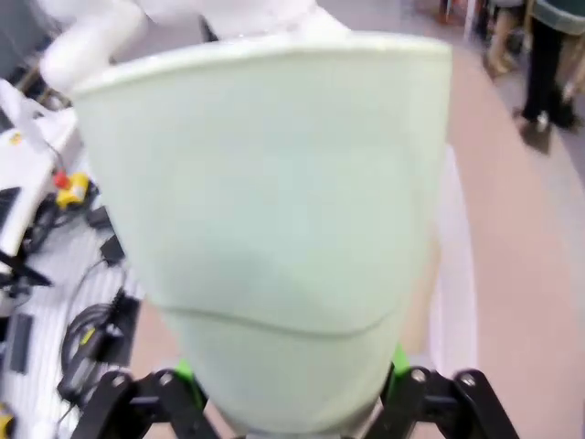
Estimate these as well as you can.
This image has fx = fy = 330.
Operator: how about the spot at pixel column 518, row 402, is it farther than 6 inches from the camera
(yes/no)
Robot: Yes.
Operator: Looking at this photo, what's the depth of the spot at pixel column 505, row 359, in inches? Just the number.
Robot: 12.2
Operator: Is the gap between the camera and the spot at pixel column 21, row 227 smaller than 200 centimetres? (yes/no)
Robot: Yes.
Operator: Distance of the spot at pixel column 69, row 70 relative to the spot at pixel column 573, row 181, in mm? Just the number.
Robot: 2083
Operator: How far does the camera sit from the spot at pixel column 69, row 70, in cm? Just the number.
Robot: 43.6
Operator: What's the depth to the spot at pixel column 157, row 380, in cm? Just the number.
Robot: 9.4
